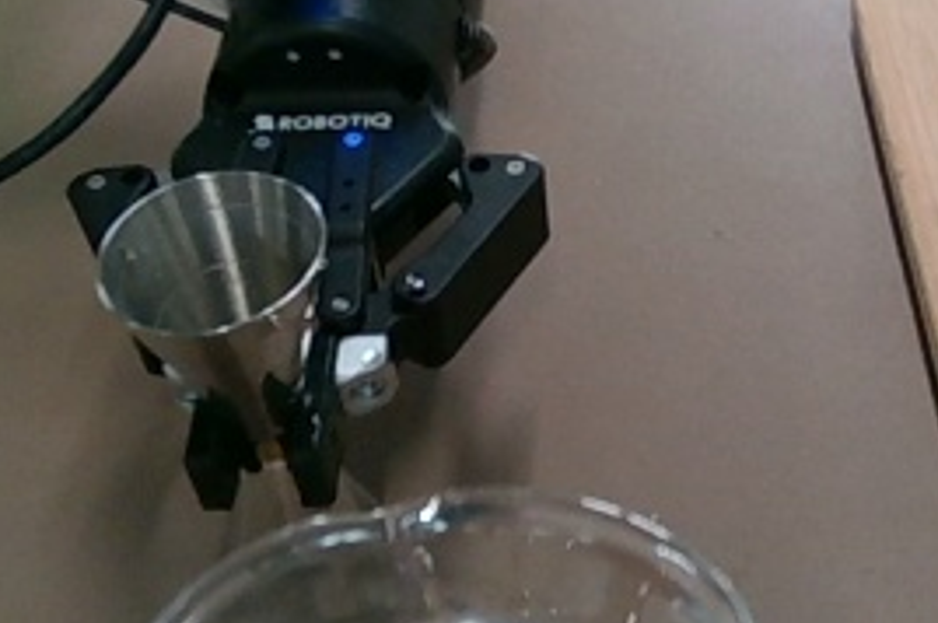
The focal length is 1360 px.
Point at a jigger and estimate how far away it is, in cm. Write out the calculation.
Location: (211, 267)
Endpoints: (164, 362), (307, 190)
Size in the image = sqrt((307 - 164)**2 + (362 - 190)**2) = 224 px
Physical size ~ 4.7 cm
Distance from the camera = focal length * physical size / size in the image = 1360 * 4.7 / 224 = 28.5 cm
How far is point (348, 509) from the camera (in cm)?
34.3
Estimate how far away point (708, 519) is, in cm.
38.2
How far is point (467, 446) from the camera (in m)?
0.42
